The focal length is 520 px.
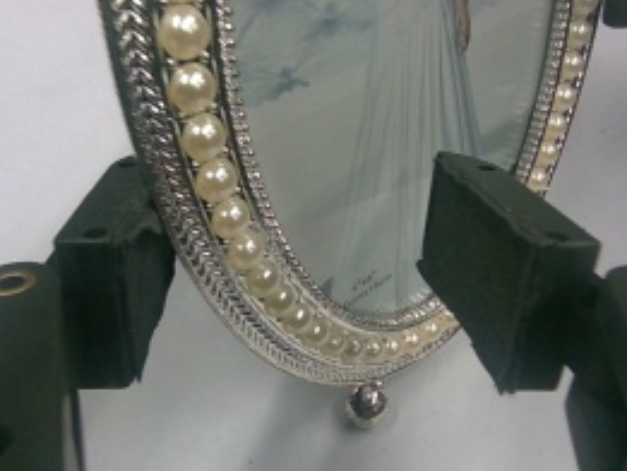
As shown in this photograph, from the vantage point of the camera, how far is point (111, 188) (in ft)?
0.28

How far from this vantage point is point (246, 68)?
0.262 ft

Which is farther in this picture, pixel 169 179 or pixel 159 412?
pixel 159 412

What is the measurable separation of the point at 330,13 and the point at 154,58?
0.04 meters

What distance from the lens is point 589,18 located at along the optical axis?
135 millimetres

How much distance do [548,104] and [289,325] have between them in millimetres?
102

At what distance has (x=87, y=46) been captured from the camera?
24.7cm

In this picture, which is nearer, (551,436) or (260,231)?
(260,231)

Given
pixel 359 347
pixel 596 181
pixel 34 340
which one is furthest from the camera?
pixel 596 181

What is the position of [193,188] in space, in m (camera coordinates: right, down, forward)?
(-0.018, -0.007, 0.075)

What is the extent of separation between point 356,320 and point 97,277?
0.180ft

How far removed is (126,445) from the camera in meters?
0.14

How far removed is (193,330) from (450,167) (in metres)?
0.10

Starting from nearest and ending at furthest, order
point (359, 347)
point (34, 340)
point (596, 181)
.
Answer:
point (34, 340), point (359, 347), point (596, 181)

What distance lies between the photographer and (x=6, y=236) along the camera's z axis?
175 mm

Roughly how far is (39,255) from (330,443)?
11.3 cm

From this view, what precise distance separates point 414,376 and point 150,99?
0.12 m

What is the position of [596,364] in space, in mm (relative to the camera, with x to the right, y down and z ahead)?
(38, 17, 74)

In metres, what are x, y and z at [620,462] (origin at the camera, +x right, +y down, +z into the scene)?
(0.037, 0.027, 0.067)

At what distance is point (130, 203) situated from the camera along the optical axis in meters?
0.08

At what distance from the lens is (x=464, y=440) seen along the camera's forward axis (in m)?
0.15

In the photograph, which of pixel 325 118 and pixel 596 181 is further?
pixel 596 181

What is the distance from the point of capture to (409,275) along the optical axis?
0.12m
